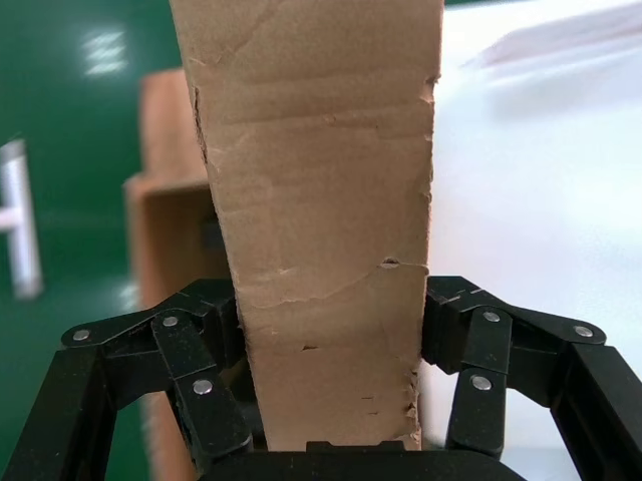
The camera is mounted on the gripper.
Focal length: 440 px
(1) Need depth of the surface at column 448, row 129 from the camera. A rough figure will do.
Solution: The camera depth at the surface at column 448, row 129 is 64 centimeters.
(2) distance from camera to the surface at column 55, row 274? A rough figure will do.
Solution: The distance between the lens and the surface at column 55, row 274 is 63 centimeters.
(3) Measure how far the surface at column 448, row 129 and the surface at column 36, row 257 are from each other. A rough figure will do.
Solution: The distance from the surface at column 448, row 129 to the surface at column 36, row 257 is 63 centimeters.
